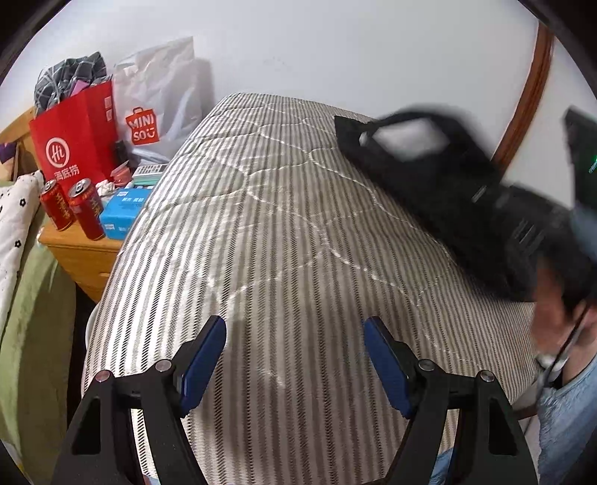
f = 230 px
Of the point at column 143, row 127 and the striped bed cover at column 268, row 238, which is a longer way from the camera? Answer in a sentence.
=> It would be the point at column 143, row 127.
Estimate, in the real 3D scene, the distance from the striped bed cover at column 268, row 238 to the point at column 135, row 412. Tell me briefly.
=> About 15.6 cm, straight-line.
depth from camera for the point at column 123, row 340
Answer in a sentence.
=> It's 10.6 cm away.
Check which of the point at column 285, row 166 and the point at column 135, row 412 is farther from the camera. Answer in a sentence.
=> That would be the point at column 285, row 166.
Estimate the distance between the camera and the point at column 427, row 261. Answer in a sentence.
=> Its depth is about 20.4 cm.
